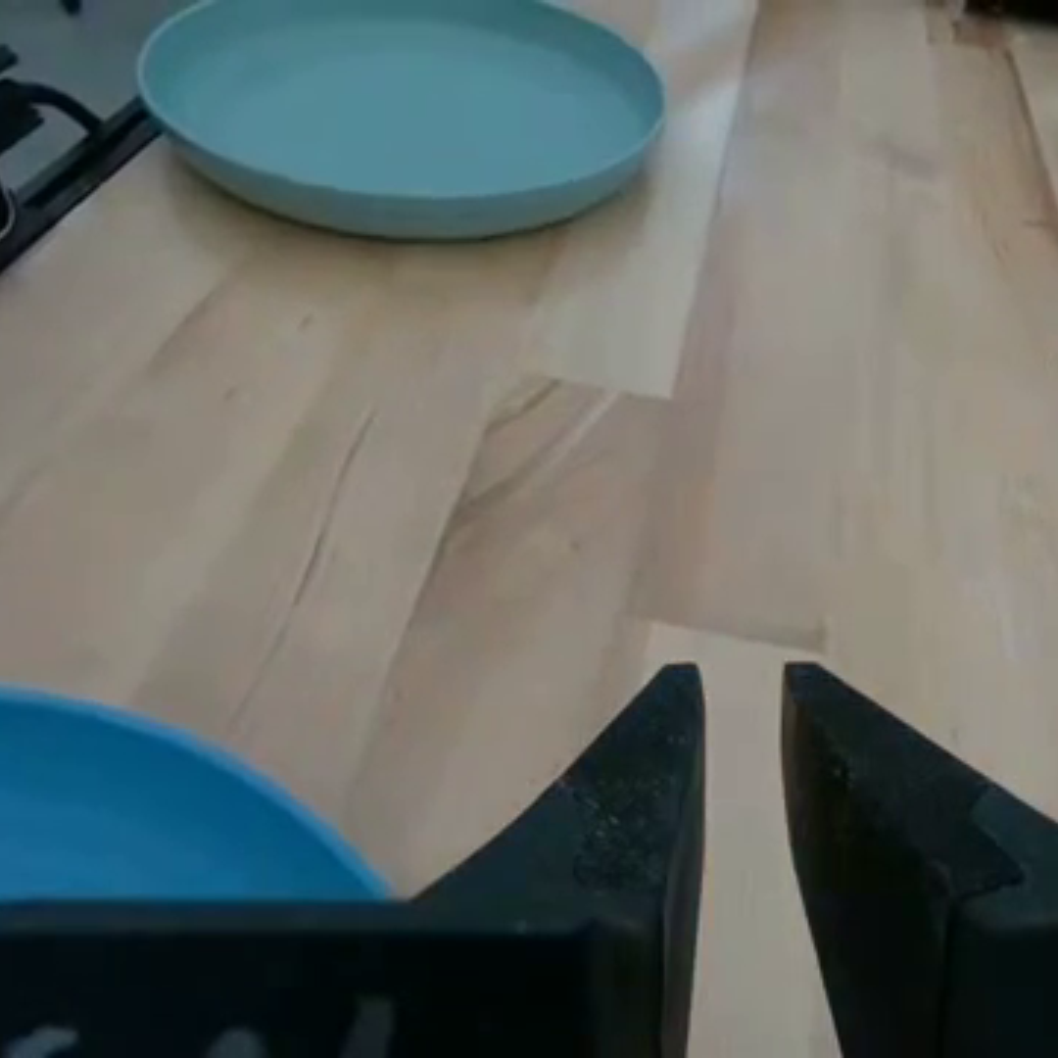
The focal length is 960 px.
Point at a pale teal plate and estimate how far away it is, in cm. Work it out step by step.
Position in the image: (409, 119)
Edge pixels: (157, 119), (662, 119)
Span in pixels = 662 − 157 = 505 px
Actual span ≈ 17.4 cm
Depth = focal length × actual span ÷ span in pixels = 960 × 17.4 ÷ 505 = 33.1 cm
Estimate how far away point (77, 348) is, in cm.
24.9
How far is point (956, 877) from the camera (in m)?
0.061
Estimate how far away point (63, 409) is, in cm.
23.4
